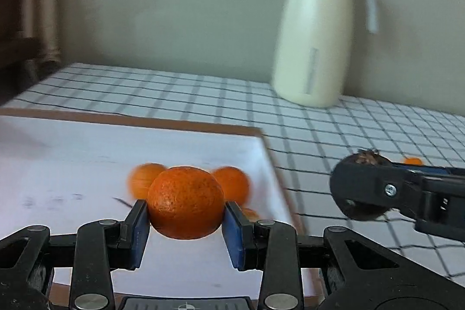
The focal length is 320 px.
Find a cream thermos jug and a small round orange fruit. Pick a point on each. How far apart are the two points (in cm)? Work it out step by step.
Cream thermos jug: pixel (315, 31), depth ~ 47.9 cm
Small round orange fruit: pixel (185, 197), depth ~ 13.3 cm
Gap across the image ~ 28.2 cm
Depth gap = 47.9 - 13.3 = 34.6 cm
Straight-line distance = sqrt(gap across the image**2 + depth gap**2) = sqrt(28.2**2 + 34.6**2) = 44.6 cm
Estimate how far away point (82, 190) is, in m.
0.286
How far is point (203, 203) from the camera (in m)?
0.134
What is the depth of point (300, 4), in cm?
48.1
